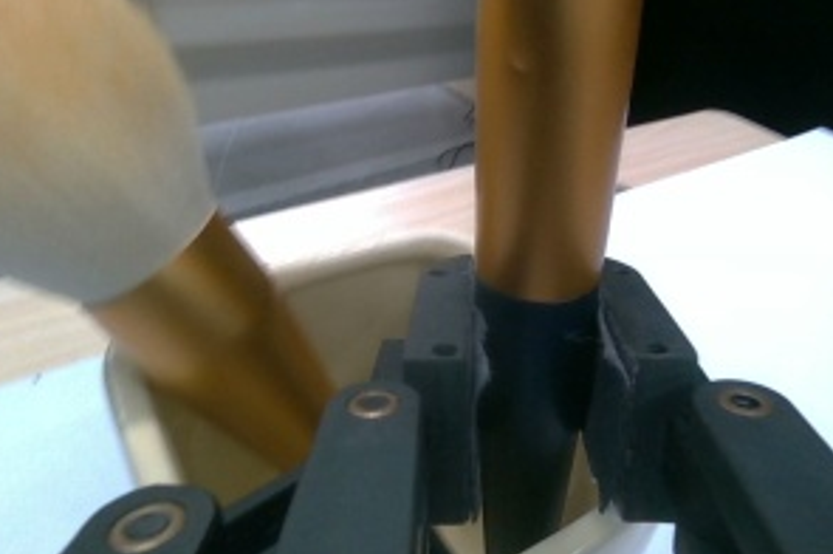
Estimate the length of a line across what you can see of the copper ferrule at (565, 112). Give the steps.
Actual span ~ 1.8 cm
Endpoints: (479, 105), (622, 118)
Span in pixels = sqrt((622 - 479)**2 + (118 - 105)**2) = 144 px
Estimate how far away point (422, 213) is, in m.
0.391
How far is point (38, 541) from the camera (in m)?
0.182
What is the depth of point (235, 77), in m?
1.323
